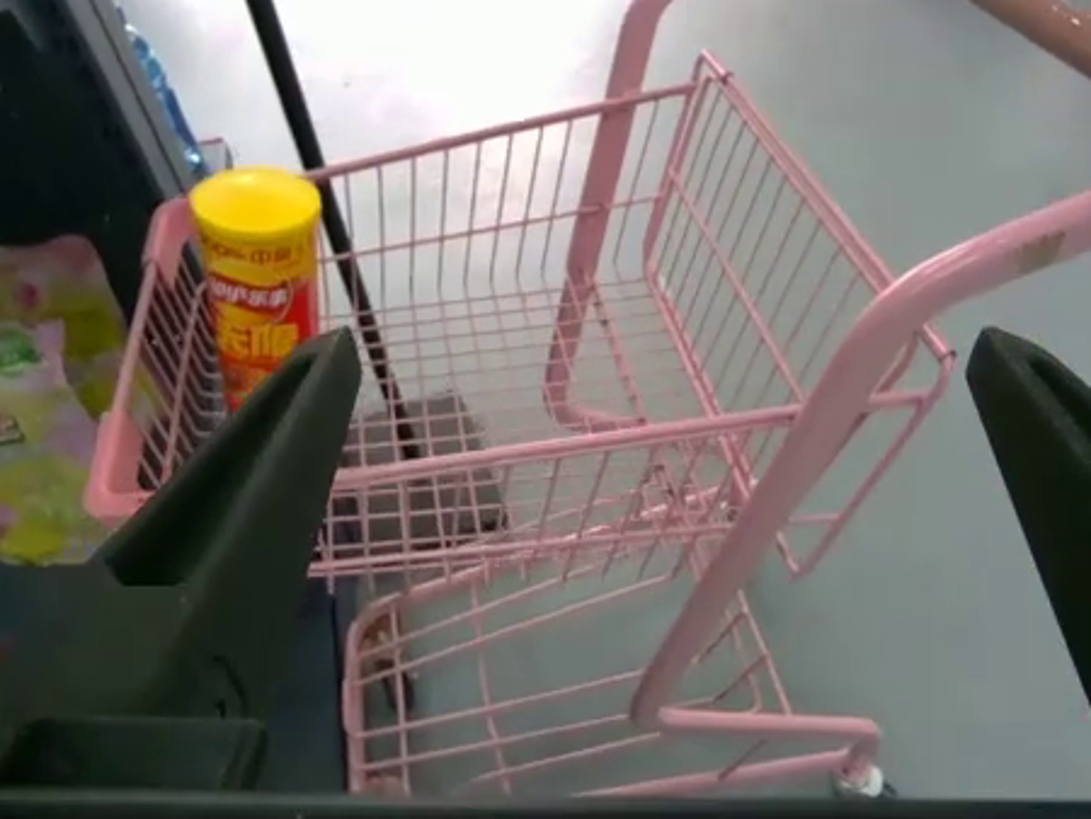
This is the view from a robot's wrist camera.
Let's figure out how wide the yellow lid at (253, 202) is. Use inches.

Just about 2.7 in.

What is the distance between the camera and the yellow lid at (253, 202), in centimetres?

Close to 44.9 cm.

